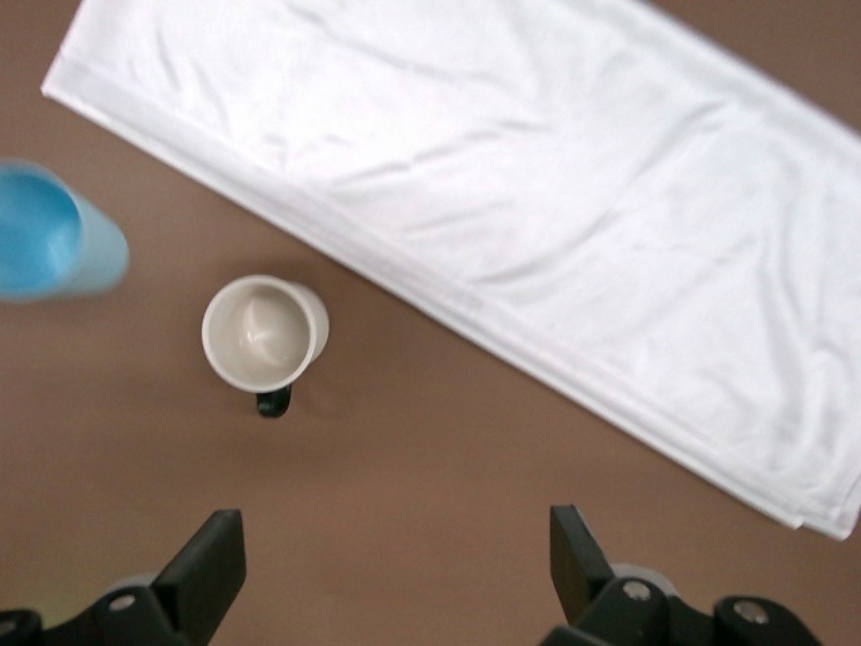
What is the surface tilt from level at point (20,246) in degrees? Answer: 63 deg
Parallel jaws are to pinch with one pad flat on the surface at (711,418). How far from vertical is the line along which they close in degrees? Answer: 1 deg
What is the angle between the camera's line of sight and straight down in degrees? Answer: 3 deg
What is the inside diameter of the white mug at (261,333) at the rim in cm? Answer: 8.9 cm
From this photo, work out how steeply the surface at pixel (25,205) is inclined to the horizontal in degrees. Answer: 70 deg
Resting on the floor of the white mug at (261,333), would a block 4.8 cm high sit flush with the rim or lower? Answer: yes
